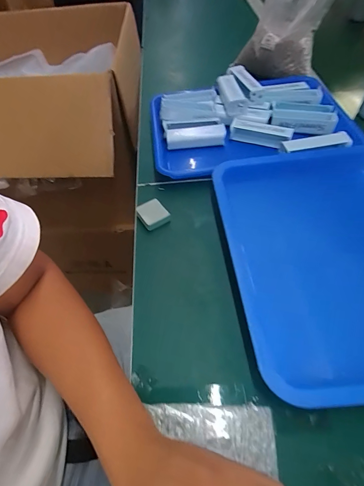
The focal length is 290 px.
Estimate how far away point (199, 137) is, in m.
0.497
